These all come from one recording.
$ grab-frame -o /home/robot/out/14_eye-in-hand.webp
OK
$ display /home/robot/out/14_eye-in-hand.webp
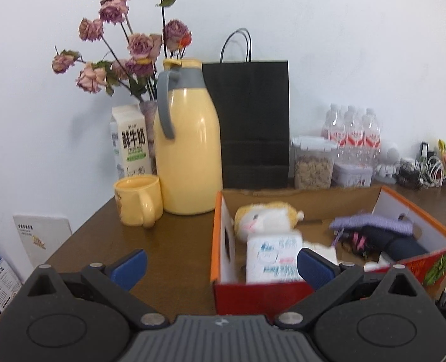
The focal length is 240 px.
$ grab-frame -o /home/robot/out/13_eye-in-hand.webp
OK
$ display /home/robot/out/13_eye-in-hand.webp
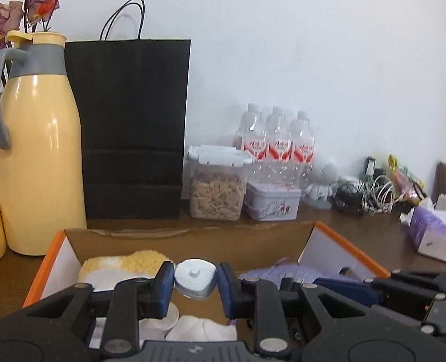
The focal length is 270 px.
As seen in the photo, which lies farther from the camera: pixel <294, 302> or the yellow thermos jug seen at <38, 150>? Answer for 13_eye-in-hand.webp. the yellow thermos jug seen at <38, 150>
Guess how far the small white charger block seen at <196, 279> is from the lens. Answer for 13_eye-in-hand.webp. 12.7 cm
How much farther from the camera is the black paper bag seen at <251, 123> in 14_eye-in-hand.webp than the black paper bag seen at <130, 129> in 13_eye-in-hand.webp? 12.6 cm
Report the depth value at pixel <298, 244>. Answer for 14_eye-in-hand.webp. 23.6 cm
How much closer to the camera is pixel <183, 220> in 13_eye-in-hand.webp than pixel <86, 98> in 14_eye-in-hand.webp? 17.2 cm
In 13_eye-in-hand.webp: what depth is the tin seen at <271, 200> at 51.4 cm
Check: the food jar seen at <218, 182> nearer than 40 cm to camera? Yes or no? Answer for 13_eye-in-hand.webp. no
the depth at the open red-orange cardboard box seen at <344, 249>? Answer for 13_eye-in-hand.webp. 29.4 cm
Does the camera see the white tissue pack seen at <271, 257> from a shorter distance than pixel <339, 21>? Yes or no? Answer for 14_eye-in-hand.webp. yes
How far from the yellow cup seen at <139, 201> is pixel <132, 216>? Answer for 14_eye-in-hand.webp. 4.7 cm
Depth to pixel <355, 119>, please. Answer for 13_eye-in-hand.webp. 68.1 cm
